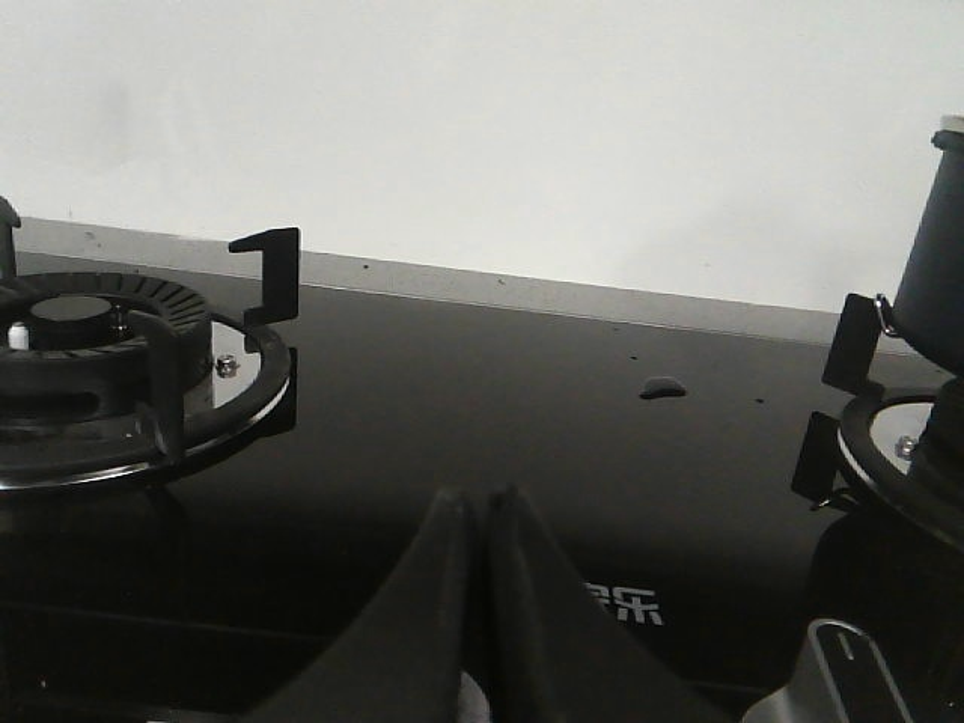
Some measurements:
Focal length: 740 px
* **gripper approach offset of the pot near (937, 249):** 187 millimeters.
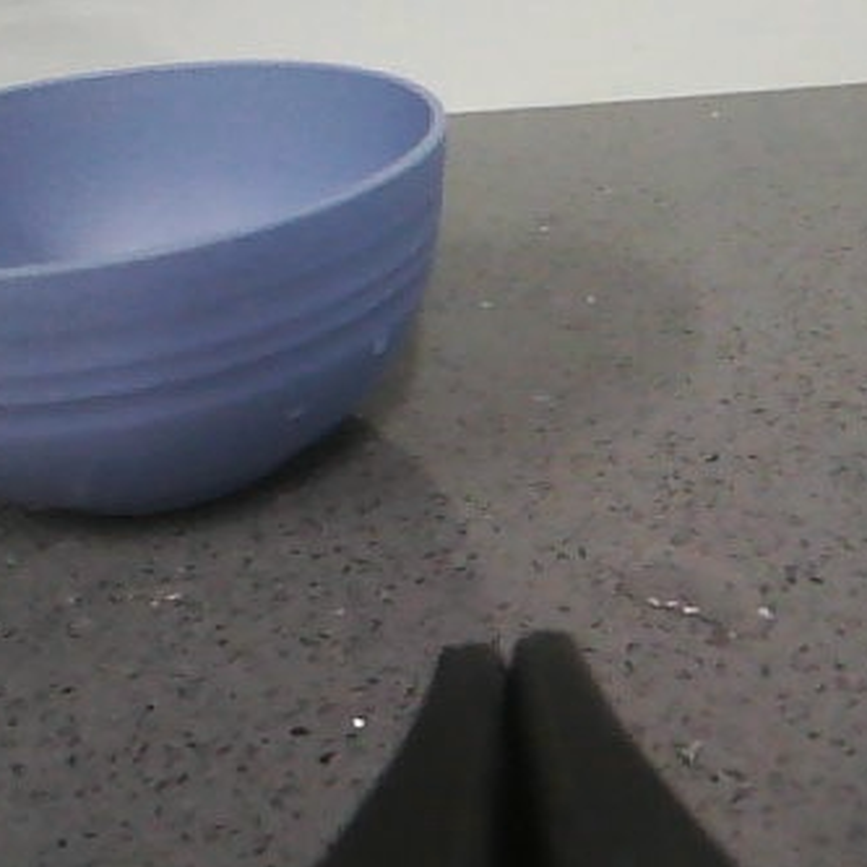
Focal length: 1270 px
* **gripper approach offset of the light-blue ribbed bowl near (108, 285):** 110 millimeters.
